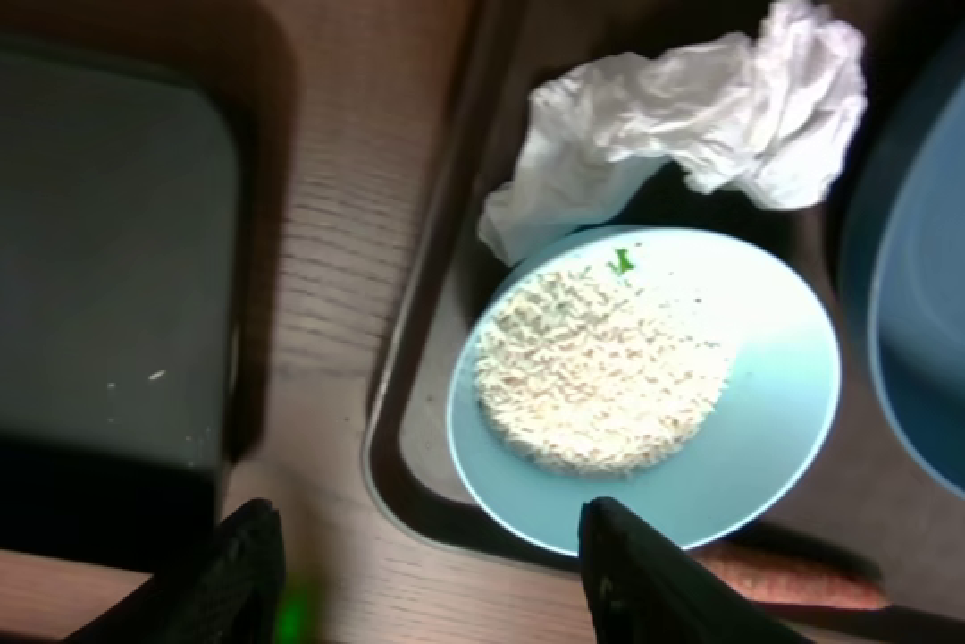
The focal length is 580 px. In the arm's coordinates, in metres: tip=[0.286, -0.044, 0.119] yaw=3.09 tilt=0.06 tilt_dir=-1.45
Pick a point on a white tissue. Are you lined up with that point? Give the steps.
White tissue: at (740, 108)
Going straight down, the gripper lands at: (428, 281)
Gap right in the image ~ 0.082 m
Gap up in the image ~ 0.061 m
Image right, in the arm's axes = (cos(yaw), sin(yaw)) = (cos(3.09), sin(3.09)) = (-0.999, 0.052)
Image up, in the arm's axes = (-sin(yaw), cos(yaw)) = (-0.052, -0.999)
Move = gap right * image right + gap up * image up = 0.082 * (-0.999, 0.052) + 0.061 * (-0.052, -0.999) = (-0.085, -0.057) m
New position = tip + move = (0.286, -0.044) + (-0.085, -0.057) = (0.201, -0.101) m
Length of the move = sqrt((-0.085)**2 + (-0.057)**2) = 0.102 m
Lined up (within 0.02 m)? 0.102 >= 0.02, so no
